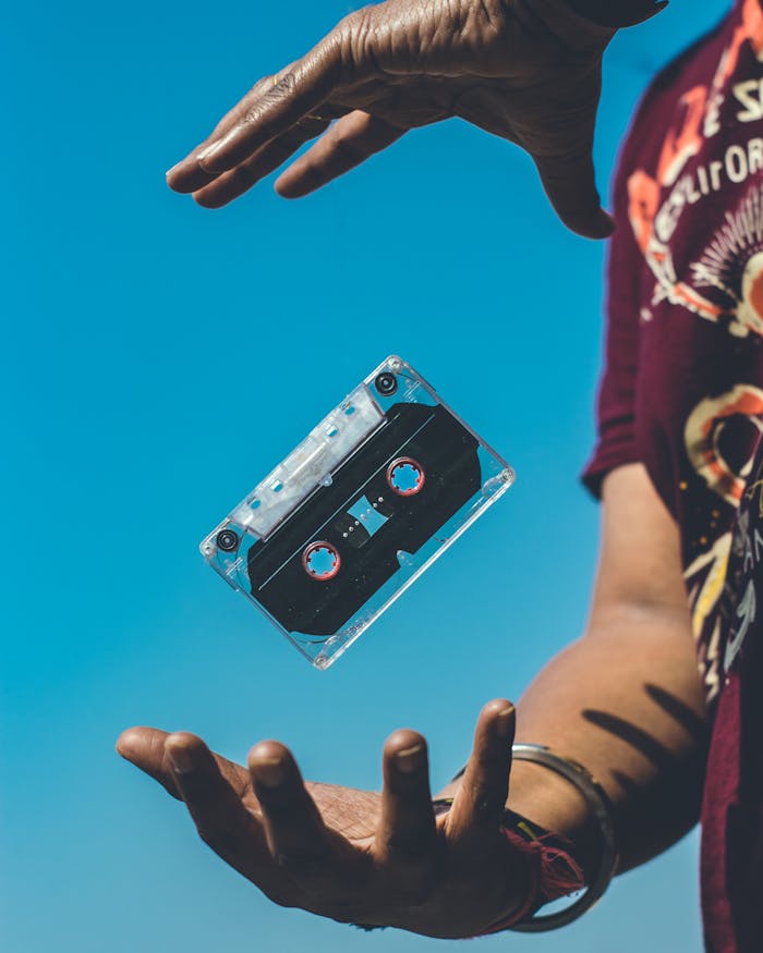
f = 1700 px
Width of the metal bangle bracelet at <605, 829> please. 6 cm.
What's the range from the camera to the metal bangle bracelet at <605, 829>? 67 cm.
